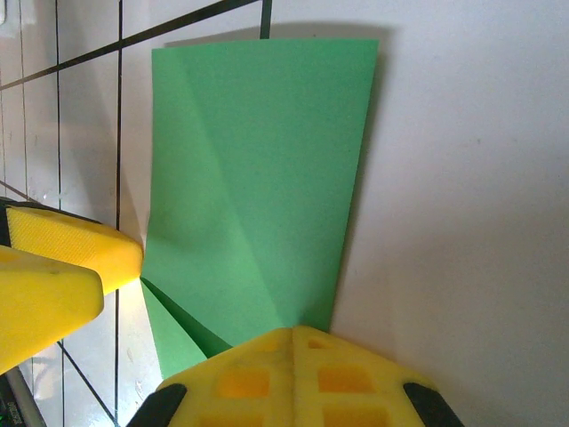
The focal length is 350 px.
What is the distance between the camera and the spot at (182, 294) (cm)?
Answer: Close to 13.8 cm.
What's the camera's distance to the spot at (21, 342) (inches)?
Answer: It's about 3.7 in away.
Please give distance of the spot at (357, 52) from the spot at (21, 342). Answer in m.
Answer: 0.114 m or so.
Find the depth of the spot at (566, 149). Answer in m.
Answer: Around 0.055 m.
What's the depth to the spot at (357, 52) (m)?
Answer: Approximately 0.078 m.
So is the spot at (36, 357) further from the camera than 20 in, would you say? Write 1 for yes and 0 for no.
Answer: 0
